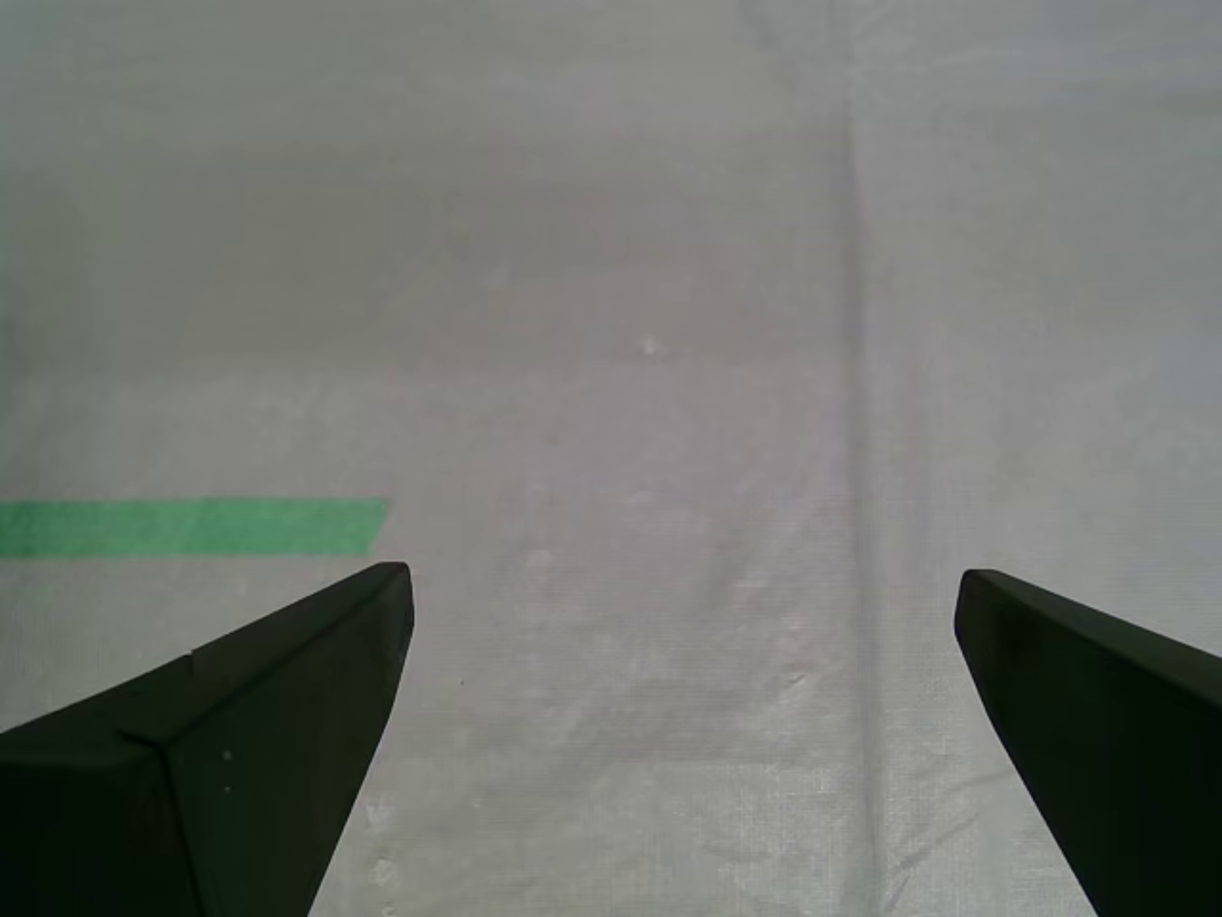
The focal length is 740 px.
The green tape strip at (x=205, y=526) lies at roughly 24.6 cm from the camera.
